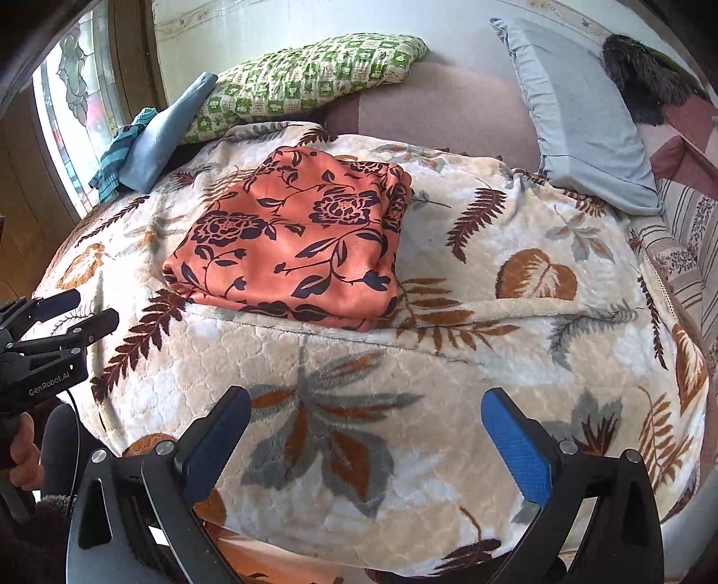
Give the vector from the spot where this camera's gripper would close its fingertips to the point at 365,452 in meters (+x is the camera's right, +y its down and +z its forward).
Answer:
(0.000, 0.075, 0.061)

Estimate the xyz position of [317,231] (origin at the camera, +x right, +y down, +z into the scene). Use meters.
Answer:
(-0.041, -0.068, 0.240)

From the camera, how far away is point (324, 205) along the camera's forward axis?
11.66 inches

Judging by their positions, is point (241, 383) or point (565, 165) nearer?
point (241, 383)

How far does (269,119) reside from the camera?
51.0 cm

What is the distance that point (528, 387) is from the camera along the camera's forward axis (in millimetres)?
217

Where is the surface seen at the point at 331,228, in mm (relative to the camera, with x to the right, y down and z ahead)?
(-29, -71, 243)

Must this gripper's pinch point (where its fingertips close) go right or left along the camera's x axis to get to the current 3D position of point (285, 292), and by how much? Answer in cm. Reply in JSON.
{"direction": "left", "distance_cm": 6.4}

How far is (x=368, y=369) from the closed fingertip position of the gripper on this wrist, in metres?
0.104

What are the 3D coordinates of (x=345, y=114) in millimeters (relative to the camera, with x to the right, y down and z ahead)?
(-43, -460, 549)

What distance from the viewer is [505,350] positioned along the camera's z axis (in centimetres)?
24.4

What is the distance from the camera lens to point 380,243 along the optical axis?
0.233 meters

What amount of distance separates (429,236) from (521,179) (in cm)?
27.6

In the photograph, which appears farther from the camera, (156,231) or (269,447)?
(156,231)

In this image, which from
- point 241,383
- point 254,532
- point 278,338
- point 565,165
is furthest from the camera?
point 565,165

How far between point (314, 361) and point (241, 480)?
12.1 centimetres

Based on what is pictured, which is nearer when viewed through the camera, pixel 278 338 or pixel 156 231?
pixel 278 338

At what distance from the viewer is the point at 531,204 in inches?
16.19

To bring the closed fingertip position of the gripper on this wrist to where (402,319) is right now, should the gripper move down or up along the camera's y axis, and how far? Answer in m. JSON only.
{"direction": "up", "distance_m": 0.024}

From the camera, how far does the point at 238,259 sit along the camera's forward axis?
22.8 cm

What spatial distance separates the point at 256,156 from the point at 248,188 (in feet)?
0.835

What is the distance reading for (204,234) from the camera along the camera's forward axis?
237 mm

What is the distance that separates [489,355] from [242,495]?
24.7 cm

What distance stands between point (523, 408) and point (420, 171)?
422mm

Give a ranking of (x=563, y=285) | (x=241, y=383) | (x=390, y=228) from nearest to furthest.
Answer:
1. (x=241, y=383)
2. (x=390, y=228)
3. (x=563, y=285)

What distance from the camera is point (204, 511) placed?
0.480 feet

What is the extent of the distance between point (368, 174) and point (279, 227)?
157 millimetres
